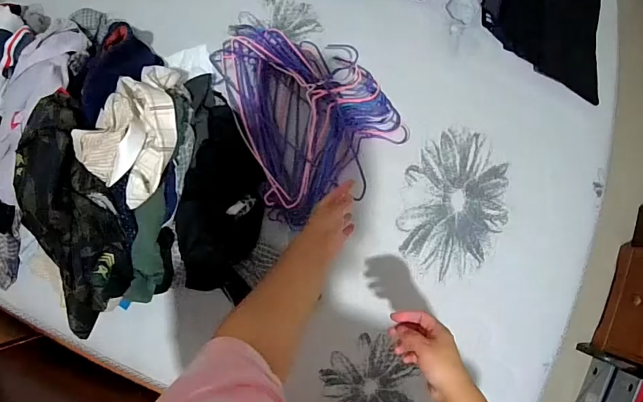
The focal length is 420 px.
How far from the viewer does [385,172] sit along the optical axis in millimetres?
852

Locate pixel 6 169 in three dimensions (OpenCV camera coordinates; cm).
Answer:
(-65.1, -8.4, 69.0)

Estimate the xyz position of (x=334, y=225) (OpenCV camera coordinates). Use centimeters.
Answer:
(1.9, 3.5, 59.9)

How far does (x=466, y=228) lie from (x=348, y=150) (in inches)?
11.66

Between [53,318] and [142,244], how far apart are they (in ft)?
1.300

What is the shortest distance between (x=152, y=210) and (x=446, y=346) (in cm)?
47.5

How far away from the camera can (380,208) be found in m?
0.842

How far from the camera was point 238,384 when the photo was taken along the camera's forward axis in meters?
0.329

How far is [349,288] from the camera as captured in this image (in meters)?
0.821

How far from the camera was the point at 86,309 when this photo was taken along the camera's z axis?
56.5 centimetres

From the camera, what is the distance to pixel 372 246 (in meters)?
0.828

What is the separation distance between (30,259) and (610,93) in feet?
4.922

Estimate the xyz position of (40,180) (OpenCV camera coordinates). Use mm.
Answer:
(-420, -42, 526)

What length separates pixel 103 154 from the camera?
0.556m

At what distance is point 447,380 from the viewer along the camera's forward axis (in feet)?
1.457

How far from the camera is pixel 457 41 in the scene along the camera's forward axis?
900 millimetres
